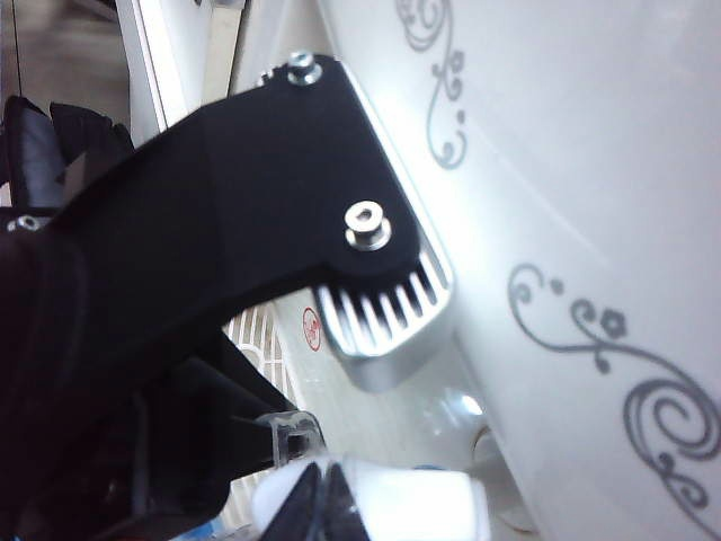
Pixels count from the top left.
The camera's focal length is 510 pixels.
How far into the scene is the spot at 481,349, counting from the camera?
Around 10.7 cm

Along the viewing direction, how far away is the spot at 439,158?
Around 11.2 cm

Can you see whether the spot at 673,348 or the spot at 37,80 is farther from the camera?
The spot at 37,80

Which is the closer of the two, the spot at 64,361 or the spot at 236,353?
The spot at 64,361

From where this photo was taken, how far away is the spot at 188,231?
Around 9.1 cm

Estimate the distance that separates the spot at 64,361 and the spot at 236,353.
Around 6.5 cm

